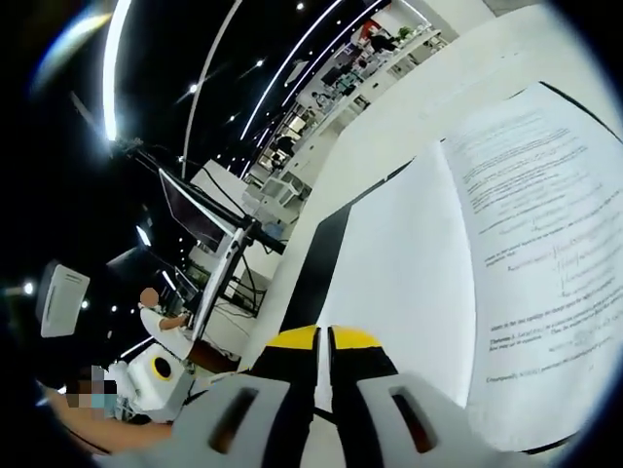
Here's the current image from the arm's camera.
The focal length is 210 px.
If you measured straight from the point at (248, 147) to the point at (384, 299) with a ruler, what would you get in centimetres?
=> 580.3 cm
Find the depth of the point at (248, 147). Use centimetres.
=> 499.6 cm
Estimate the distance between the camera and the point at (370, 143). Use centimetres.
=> 46.3 cm
